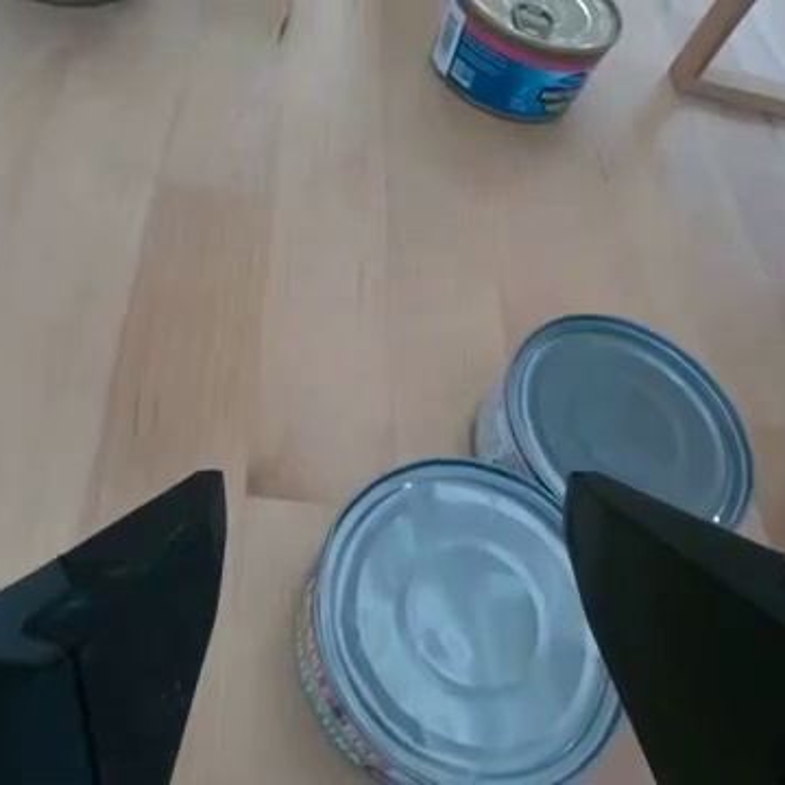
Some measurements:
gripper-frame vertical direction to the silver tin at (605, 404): down
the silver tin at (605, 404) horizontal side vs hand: right
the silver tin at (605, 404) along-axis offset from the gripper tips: 4.6 in
